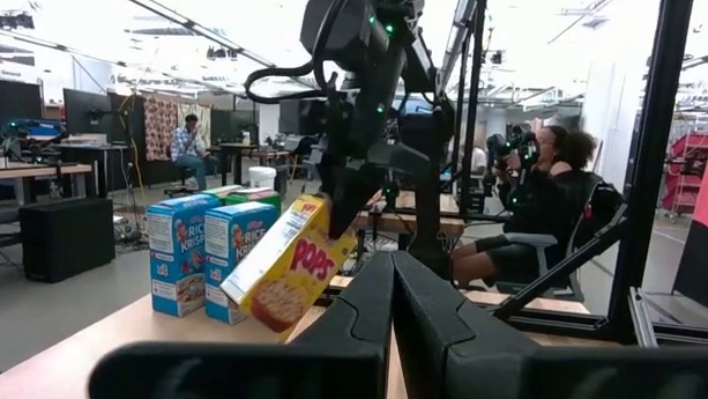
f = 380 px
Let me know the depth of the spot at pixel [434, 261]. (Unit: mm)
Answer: It's about 699 mm away.
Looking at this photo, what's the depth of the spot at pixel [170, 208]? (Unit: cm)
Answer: Looks like 39.8 cm.
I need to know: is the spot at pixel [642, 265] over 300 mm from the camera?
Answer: yes
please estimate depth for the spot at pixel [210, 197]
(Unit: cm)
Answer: The camera is 45.2 cm from the spot at pixel [210, 197].
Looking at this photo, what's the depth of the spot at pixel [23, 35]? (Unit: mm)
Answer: About 4429 mm from the camera.
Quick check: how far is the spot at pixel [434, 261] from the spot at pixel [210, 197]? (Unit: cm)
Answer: My estimate is 42.4 cm.
